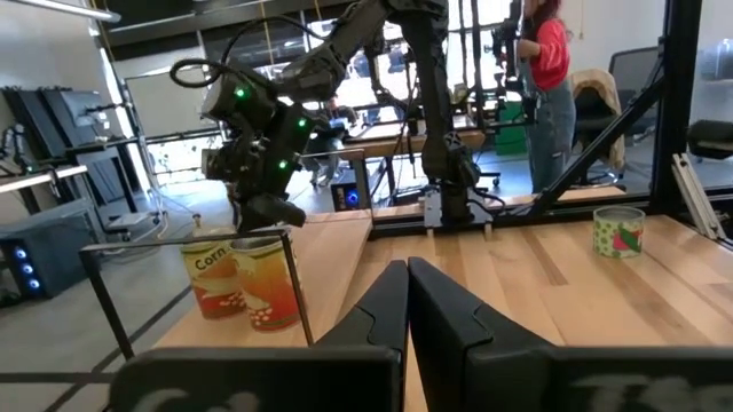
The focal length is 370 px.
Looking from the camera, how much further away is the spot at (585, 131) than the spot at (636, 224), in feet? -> 7.1 ft
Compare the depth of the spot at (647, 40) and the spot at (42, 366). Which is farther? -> the spot at (647, 40)
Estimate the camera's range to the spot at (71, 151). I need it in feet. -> 10.4 ft
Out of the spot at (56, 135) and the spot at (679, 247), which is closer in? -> the spot at (679, 247)
